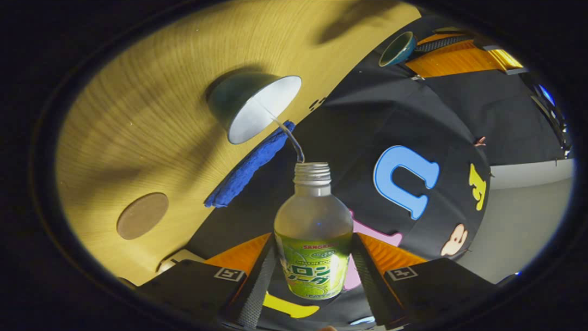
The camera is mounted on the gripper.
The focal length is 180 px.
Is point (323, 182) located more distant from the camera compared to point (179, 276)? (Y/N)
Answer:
Y
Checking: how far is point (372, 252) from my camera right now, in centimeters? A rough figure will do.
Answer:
10 centimetres
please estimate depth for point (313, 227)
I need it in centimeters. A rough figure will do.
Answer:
11 centimetres
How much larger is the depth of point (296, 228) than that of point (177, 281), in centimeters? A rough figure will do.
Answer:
6 centimetres
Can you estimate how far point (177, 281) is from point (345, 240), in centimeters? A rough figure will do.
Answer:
11 centimetres
